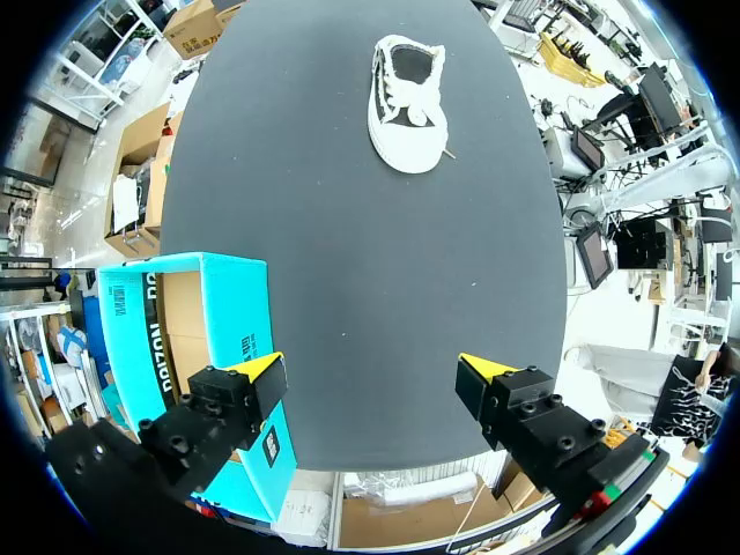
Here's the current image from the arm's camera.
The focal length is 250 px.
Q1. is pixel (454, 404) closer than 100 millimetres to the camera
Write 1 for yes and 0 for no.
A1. 0

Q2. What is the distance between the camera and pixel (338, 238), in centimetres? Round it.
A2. 31

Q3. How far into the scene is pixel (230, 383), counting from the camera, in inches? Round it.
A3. 3

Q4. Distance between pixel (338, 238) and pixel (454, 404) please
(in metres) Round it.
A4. 0.30

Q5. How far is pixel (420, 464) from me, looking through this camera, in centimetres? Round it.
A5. 32

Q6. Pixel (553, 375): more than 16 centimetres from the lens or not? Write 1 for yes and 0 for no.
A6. 1

